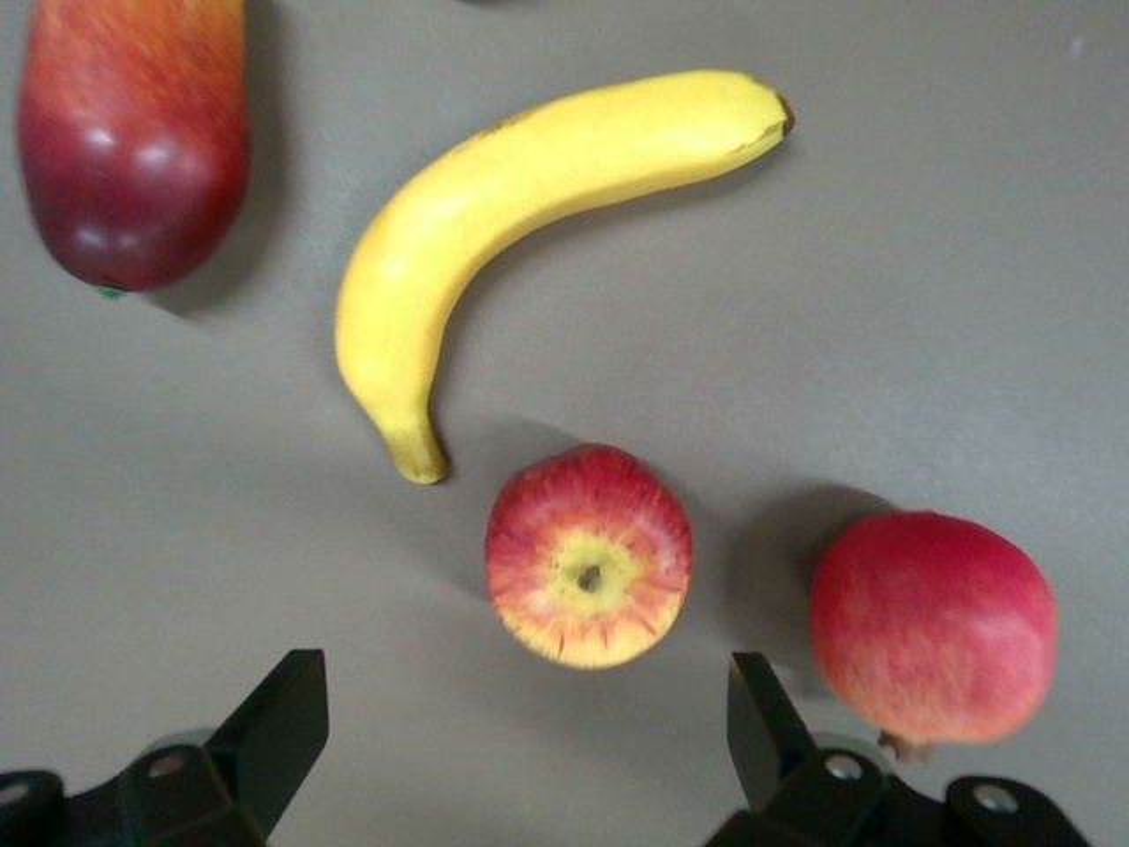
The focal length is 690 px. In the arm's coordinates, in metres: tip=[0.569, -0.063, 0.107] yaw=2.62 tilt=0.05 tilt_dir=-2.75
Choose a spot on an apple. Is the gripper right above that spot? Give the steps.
Apple: pixel (590, 551)
Where the gripper would land: (532, 623)
Gap right in the image ~ 0.018 m
Gap up in the image ~ 0.023 m
Image right, in the arm's axes = (cos(yaw), sin(yaw)) = (cos(2.62), sin(2.62)) = (-0.867, 0.498)
Image up, in the arm's axes = (-sin(yaw), cos(yaw)) = (-0.498, -0.867)
Move = gap right * image right + gap up * image up = 0.018 * (-0.867, 0.498) + 0.023 * (-0.498, -0.867) = (-0.027, -0.011) m
New position = tip + move = (0.569, -0.063) + (-0.027, -0.011) = (0.542, -0.074) m
Distance to move = sqrt((-0.027)**2 + (-0.011)**2) = 0.029 m
Lined up (within 0.02 m)? 0.029 >= 0.02, so no
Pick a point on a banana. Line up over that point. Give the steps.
Banana: pixel (605, 145)
Where the gripper would land: (532, 623)
Gap right in the image ~ 0.027 m
Gap up in the image ~ 0.153 m
Image right, in the arm's axes = (cos(yaw), sin(yaw)) = (cos(2.62), sin(2.62)) = (-0.867, 0.498)
Image up, in the arm's axes = (-sin(yaw), cos(yaw)) = (-0.498, -0.867)
Move = gap right * image right + gap up * image up = 0.027 * (-0.867, 0.498) + 0.153 * (-0.498, -0.867) = (-0.100, -0.119) m
New position = tip + move = (0.569, -0.063) + (-0.100, -0.119) = (0.469, -0.182) m
Distance to move = sqrt((-0.100)**2 + (-0.119)**2) = 0.155 m
Lined up already (within 0.02 m)? 0.155 >= 0.02, so no
